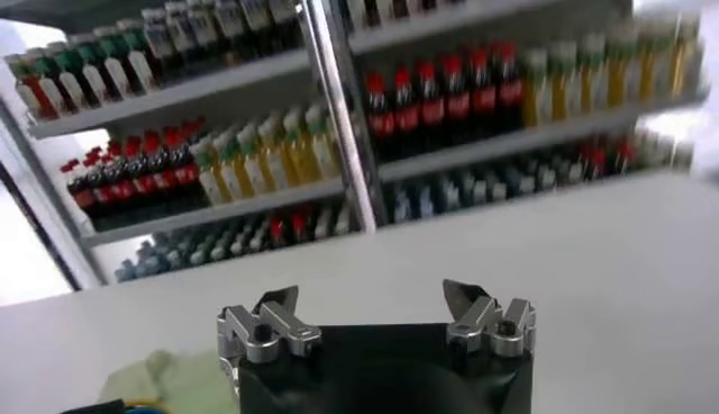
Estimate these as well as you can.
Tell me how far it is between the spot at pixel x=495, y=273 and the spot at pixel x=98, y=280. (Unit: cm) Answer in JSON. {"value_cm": 237.7}
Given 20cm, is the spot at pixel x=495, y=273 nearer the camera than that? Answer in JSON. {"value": false}
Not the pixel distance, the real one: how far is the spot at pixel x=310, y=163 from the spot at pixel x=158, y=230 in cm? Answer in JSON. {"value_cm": 54.1}
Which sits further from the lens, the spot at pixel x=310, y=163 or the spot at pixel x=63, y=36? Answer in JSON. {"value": "spot at pixel x=63, y=36"}
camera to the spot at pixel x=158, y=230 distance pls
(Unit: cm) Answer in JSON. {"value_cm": 118.1}
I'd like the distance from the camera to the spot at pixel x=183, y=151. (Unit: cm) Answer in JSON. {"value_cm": 111.0}
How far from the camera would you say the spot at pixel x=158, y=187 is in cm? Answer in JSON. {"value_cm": 114.0}
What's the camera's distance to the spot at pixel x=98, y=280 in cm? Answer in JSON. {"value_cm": 209.0}
